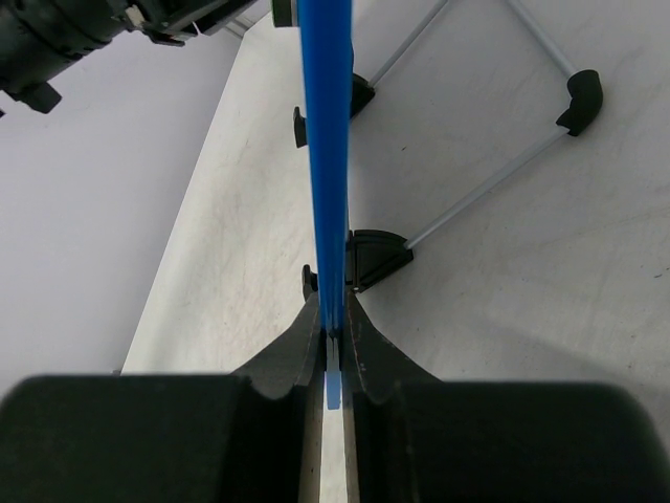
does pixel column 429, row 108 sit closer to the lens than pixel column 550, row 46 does no
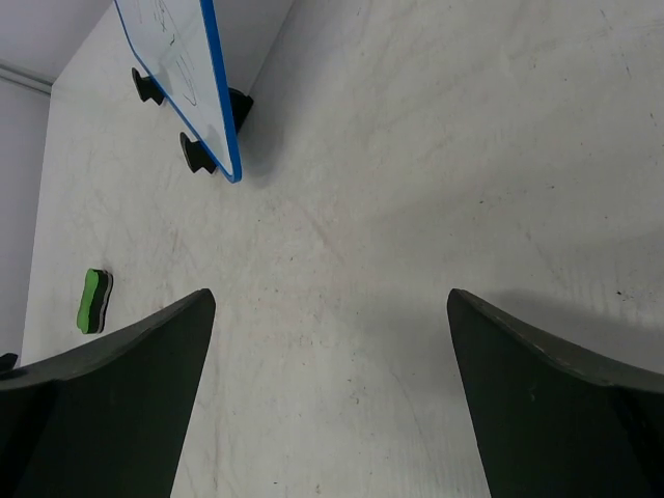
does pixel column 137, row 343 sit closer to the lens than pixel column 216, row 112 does yes
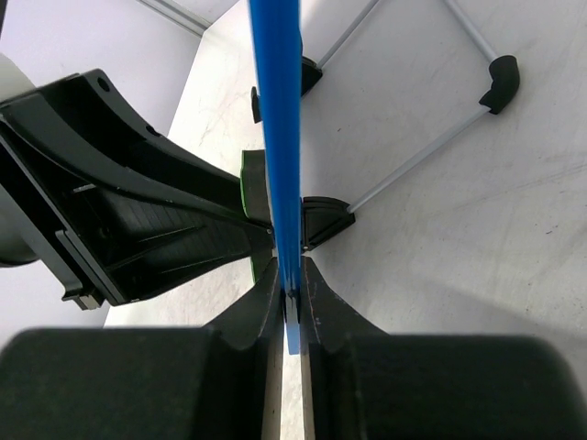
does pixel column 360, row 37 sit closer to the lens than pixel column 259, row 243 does no
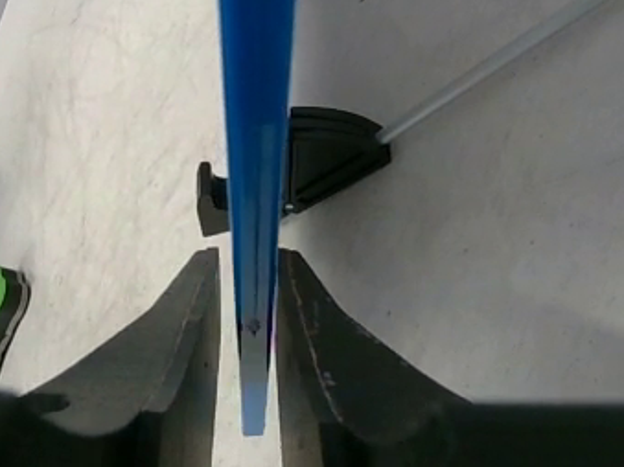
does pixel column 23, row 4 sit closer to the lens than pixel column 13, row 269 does no
